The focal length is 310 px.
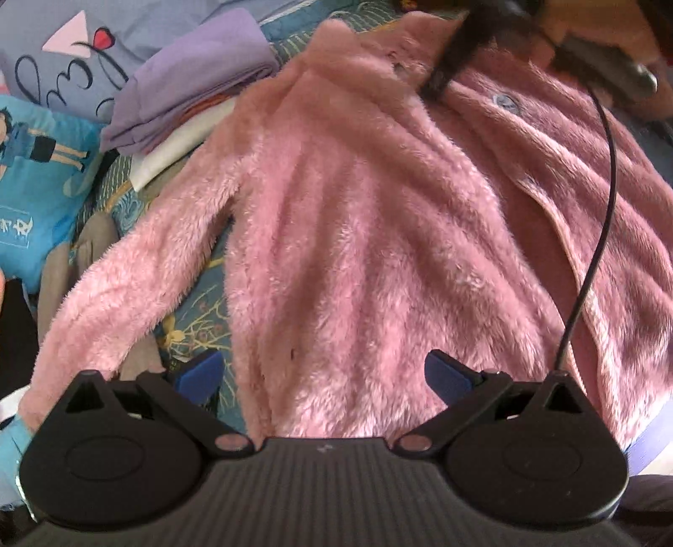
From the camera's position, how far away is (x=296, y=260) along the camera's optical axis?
23.8 centimetres

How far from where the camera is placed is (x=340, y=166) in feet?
0.847

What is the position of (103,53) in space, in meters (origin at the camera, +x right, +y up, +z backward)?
(-0.409, 0.408, -0.346)

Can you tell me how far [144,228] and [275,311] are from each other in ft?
0.512

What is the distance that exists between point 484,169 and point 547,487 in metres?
0.255

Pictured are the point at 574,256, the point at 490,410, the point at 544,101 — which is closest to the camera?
the point at 490,410

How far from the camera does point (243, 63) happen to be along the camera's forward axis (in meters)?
0.306

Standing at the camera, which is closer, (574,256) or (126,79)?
(574,256)

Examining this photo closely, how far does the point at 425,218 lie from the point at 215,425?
209mm

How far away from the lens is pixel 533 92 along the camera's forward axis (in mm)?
236

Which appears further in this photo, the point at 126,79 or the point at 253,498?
the point at 126,79

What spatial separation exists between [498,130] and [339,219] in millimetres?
169

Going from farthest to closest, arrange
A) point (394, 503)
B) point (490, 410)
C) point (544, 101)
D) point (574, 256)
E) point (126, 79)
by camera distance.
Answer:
point (126, 79), point (544, 101), point (574, 256), point (490, 410), point (394, 503)

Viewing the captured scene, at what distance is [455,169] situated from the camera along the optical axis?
9.25 inches

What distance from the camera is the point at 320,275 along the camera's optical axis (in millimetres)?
227

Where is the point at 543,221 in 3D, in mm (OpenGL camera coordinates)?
(173, 43, -202)

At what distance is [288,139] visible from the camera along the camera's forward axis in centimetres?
27.6

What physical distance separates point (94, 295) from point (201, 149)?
20.0 cm

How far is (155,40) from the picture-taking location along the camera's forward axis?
372mm

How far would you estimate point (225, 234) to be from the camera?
11.34 inches

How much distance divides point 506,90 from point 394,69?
12.5cm

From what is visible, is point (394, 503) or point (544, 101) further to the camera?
point (544, 101)

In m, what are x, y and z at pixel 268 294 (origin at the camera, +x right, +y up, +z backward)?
(-0.044, -0.014, -0.233)
